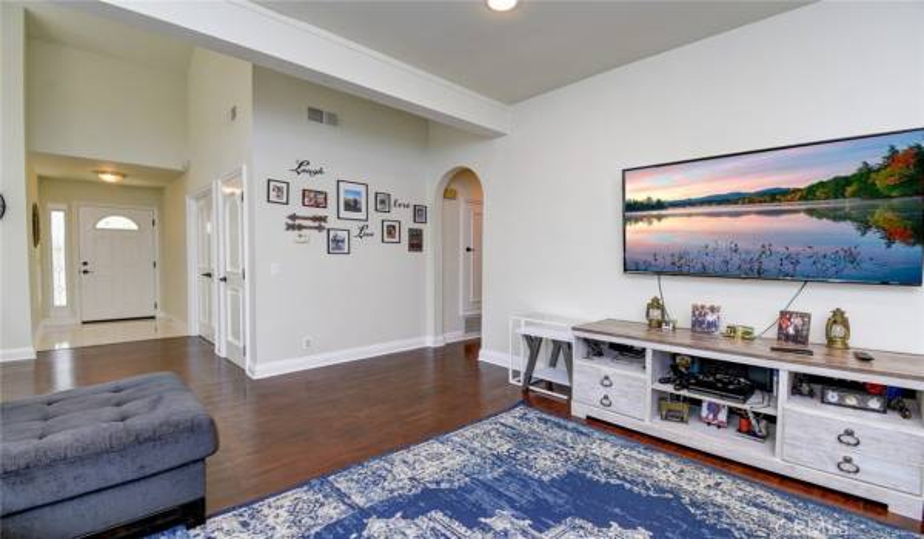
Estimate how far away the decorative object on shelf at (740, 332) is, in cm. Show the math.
Endpoints: (724, 330), (754, 334)
Actual size ≈ 20.4 cm
Size in pixels = sqrt((754 - 724)^2 + (334 - 330)^2) = 30 px
Focal length ≈ 420 px
Distance = focal length * actual size / size in pixels = 420 * 20.4 / 30 = 285.6 cm
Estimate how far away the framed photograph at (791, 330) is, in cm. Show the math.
Endpoints: (794, 310), (794, 344)
Actual size ≈ 20.8 cm
Size in pixels = 344 - 310 = 34 px
Distance = focal length * actual size / size in pixels = 420 * 20.8 / 34 = 256.9 cm
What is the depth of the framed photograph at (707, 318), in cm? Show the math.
Endpoints: (690, 318), (721, 318)
Actual size ≈ 21.7 cm
Size in pixels = 721 - 690 = 31 px
Distance = focal length * actual size / size in pixels = 420 * 21.7 / 31 = 294.0 cm
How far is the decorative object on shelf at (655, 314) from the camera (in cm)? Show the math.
Endpoints: (654, 295), (657, 328)
Actual size ≈ 24.8 cm
Size in pixels = sqrt((657 - 654)^2 + (328 - 295)^2) = 33 px
Distance = focal length * actual size / size in pixels = 420 * 24.8 / 33 = 315.6 cm
